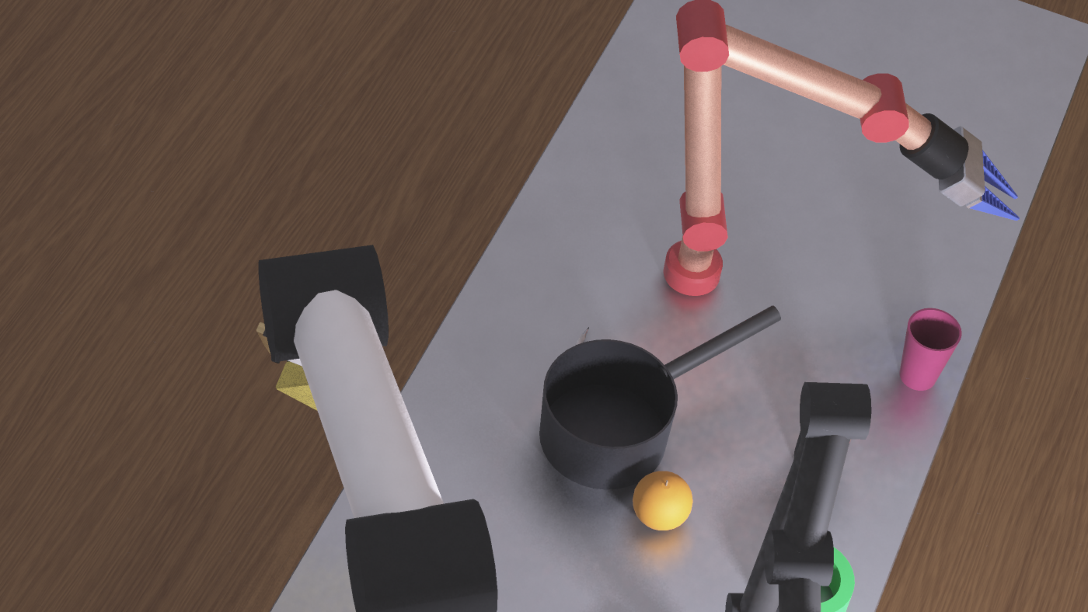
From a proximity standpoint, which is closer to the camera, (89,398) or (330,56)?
(89,398)

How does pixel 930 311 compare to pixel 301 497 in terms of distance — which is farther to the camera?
pixel 301 497

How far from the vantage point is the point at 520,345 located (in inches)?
113.23

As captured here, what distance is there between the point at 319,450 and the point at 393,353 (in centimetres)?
25.0

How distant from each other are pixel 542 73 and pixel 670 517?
188.9 cm

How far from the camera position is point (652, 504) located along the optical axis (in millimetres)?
2666

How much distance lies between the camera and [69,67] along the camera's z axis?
4.30 meters

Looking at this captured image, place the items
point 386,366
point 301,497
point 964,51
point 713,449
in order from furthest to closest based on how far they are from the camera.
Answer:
point 301,497, point 964,51, point 713,449, point 386,366

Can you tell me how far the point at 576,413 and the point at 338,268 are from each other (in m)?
0.74

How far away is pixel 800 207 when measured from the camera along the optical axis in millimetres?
3068

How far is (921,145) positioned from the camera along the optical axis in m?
2.76

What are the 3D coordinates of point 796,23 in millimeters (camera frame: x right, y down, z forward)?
(385, -431, 3301)

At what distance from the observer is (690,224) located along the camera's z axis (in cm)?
284.6

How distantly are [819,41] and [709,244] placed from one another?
555 millimetres

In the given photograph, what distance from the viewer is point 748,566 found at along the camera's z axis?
2.69 m

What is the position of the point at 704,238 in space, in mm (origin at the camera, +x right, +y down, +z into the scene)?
(212, -90, 2862)

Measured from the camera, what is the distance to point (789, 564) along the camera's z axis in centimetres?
204.6

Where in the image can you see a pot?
[620,405]
